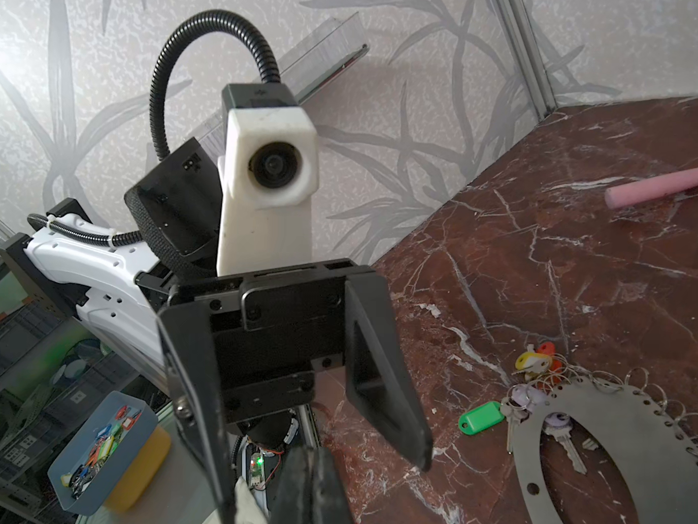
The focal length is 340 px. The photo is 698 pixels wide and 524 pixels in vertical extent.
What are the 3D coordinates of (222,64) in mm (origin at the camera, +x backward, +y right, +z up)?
(-617, -239, 344)

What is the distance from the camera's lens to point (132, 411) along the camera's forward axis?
69.3 cm

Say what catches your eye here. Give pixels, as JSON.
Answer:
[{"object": "keyring", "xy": [654, 466]}]

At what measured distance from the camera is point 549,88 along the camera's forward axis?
0.790 metres

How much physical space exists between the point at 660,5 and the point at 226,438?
77.1 cm

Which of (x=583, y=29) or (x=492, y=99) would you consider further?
(x=492, y=99)

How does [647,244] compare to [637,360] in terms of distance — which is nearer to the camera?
[637,360]

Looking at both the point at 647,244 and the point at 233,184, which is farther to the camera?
the point at 647,244

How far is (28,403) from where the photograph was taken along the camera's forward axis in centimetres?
201.9

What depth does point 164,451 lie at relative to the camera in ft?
2.081

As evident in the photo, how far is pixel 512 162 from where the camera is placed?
0.713 meters

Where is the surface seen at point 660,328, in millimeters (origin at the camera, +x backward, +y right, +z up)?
(-359, 285, -58)

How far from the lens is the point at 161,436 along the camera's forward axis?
640 mm

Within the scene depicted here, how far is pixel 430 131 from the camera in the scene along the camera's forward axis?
77.9cm

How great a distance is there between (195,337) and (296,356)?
6.7 centimetres

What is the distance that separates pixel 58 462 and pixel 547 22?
1.285 meters

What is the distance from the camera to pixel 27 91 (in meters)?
0.533

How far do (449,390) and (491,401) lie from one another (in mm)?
52
